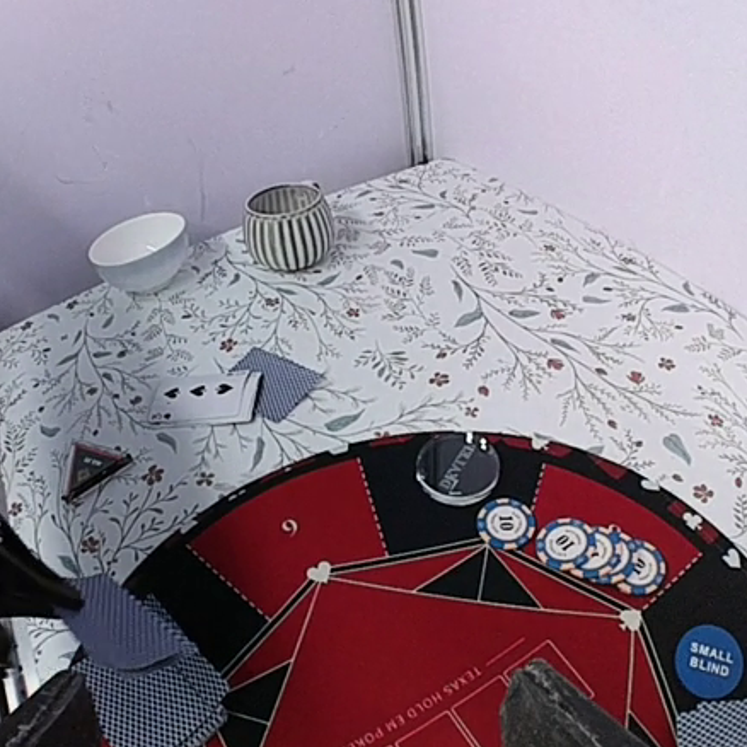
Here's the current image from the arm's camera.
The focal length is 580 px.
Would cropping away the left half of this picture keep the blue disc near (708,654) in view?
Yes.
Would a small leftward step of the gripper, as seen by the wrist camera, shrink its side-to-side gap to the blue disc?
No.
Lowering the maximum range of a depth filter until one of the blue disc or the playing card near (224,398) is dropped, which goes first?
The playing card.
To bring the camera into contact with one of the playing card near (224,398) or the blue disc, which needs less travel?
The blue disc.
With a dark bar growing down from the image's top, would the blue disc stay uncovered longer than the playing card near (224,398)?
Yes.
